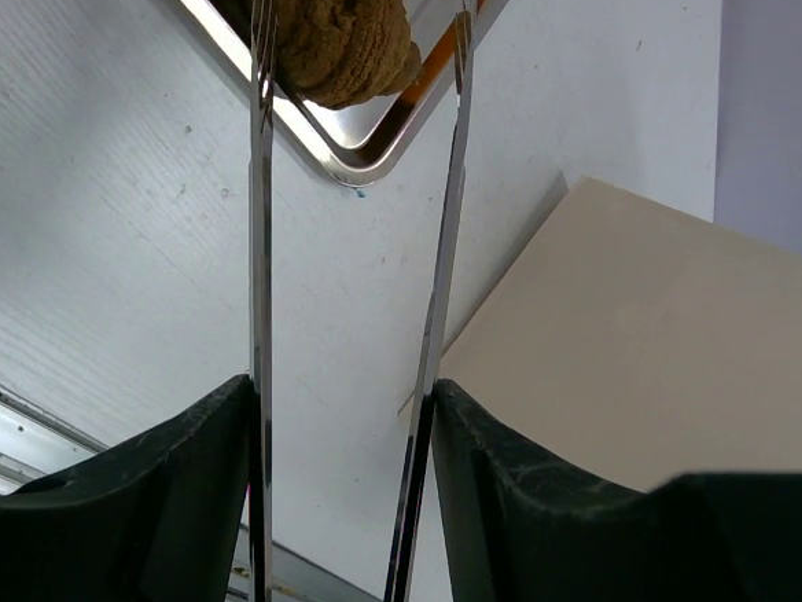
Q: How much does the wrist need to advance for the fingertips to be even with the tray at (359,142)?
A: 0.199 m
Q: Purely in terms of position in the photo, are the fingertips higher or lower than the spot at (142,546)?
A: Higher
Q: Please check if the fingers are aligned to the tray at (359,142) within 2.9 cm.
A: No
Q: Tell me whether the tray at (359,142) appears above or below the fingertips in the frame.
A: Above
